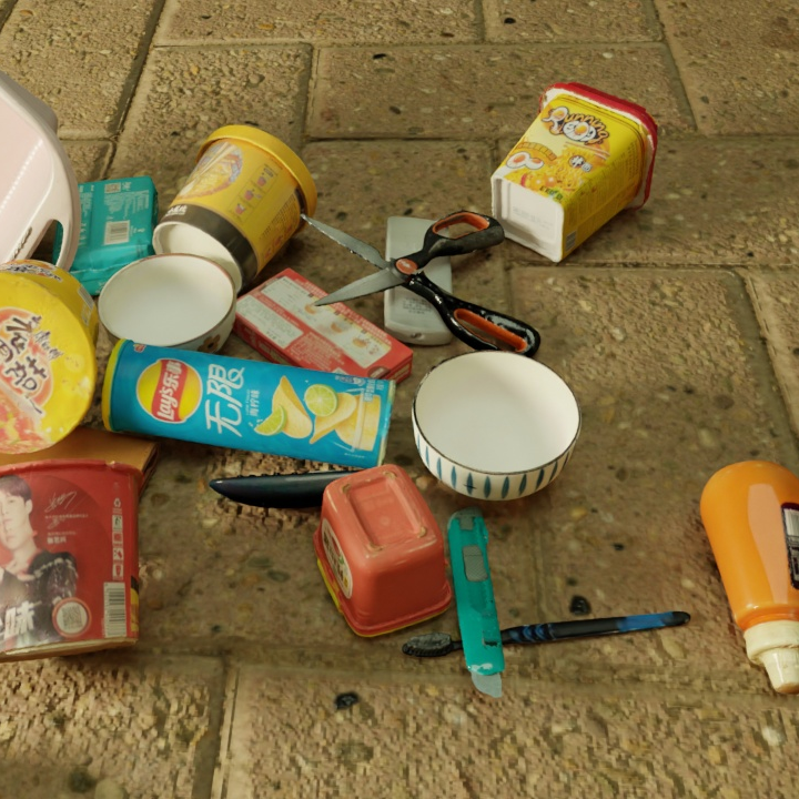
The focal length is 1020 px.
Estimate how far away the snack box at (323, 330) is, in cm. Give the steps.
Edge pixels: (254, 287), (397, 382)
True size parallel to the image plane: about 14.3 cm
Size in the image = sqrt((397 - 254)^2 + (382 - 287)^2) = 172 px
Depth = focal length * true size / size in the image = 1020 * 14.3 / 172 = 84.8 cm
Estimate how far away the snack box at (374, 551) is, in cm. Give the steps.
Edge pixels: (355, 472), (405, 626)
True size parallel to the image plane: about 10.8 cm
Size in the image = sqrt((405 - 355)^2 + (626 - 472)^2) = 162 px
Depth = focal length * true size / size in the image = 1020 * 10.8 / 162 = 68.0 cm
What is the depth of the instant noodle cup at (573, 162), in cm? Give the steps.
Edge pixels: (624, 99), (531, 249)
True size parallel to the image plane: about 15.8 cm
Size in the image = sqrt((624 - 531)^2 + (249 - 99)^2) = 176 px
Depth = focal length * true size / size in the image = 1020 * 15.8 / 176 = 91.6 cm
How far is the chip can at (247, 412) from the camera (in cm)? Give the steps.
Edge pixels: (104, 383), (390, 427)
True size parallel to the image plane: about 21.6 cm
Size in the image = sqrt((390 - 104)^2 + (427 - 383)^2) = 289 px
Depth = focal length * true size / size in the image = 1020 * 21.6 / 289 = 76.2 cm
